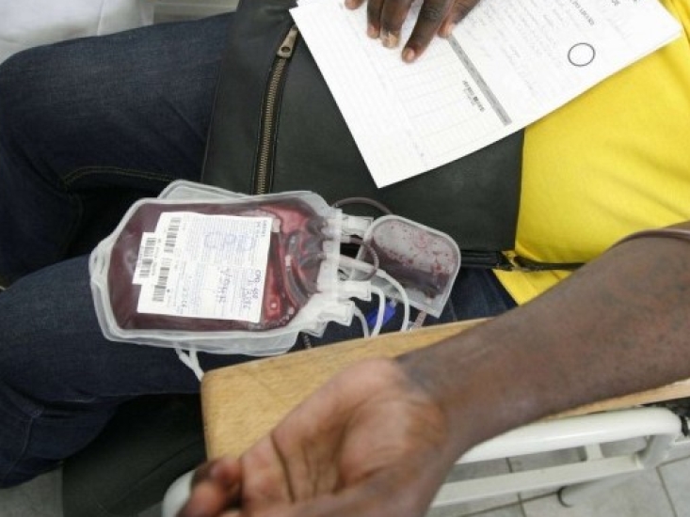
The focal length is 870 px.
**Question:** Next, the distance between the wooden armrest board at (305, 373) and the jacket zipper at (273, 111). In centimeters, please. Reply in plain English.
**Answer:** The distance of the wooden armrest board at (305, 373) from the jacket zipper at (273, 111) is about 23.6 cm.

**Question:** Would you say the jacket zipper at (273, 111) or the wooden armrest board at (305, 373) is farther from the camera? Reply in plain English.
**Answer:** Looking at the jacket zipper at (273, 111) and the wooden armrest board at (305, 373), the one further back is the jacket zipper.

